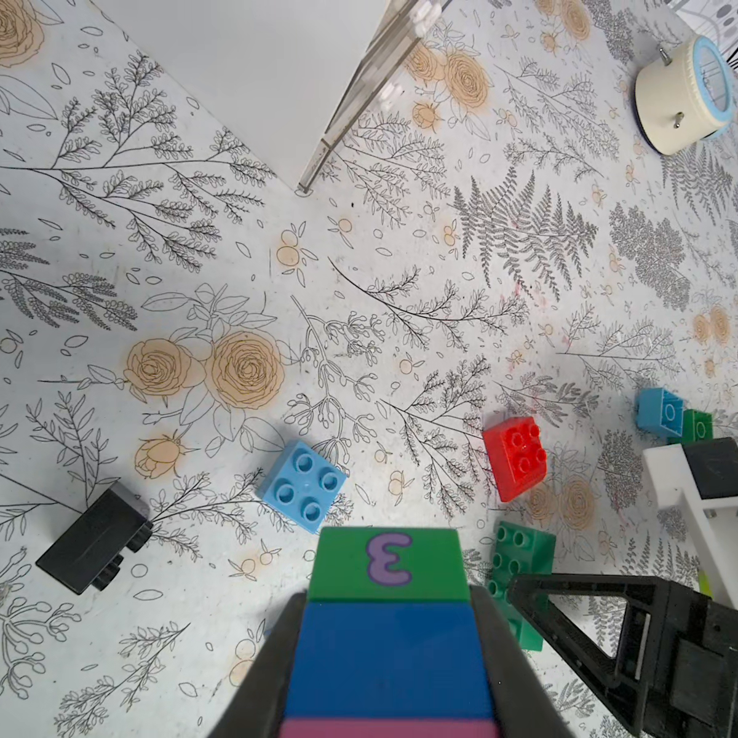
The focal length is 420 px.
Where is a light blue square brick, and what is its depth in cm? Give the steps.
Location: (302, 483)
Edges: (273, 465), (332, 504)
Size in the image = √((332 - 273)² + (504 - 465)²) = 71 px
Physical size ≈ 3.5 cm
Distance from the camera = focal length × physical size / size in the image = 420 × 3.5 / 71 = 20.7 cm
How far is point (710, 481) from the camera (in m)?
0.225
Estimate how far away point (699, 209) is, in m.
0.458
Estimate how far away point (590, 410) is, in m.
0.339
